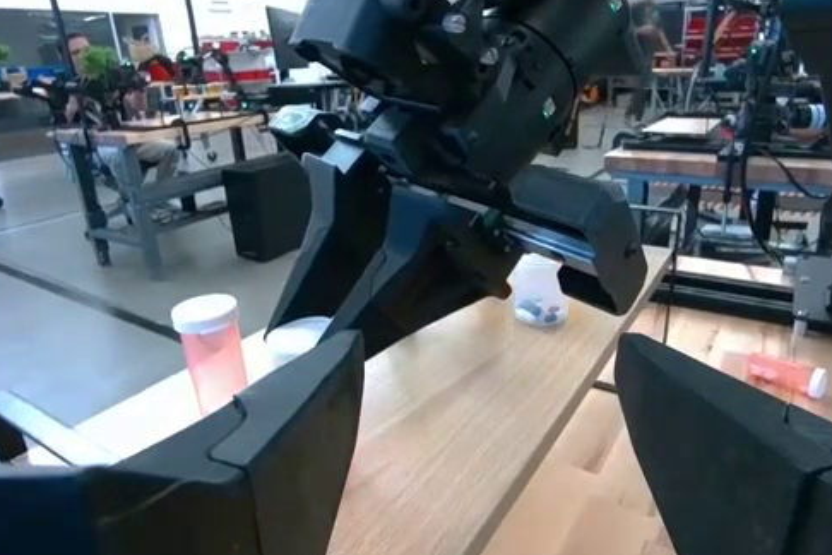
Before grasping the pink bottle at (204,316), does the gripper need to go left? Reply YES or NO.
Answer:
YES
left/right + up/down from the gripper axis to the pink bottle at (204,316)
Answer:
left: 0.114 metres, down: 0.045 metres
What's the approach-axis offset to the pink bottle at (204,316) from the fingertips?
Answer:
0.115 metres
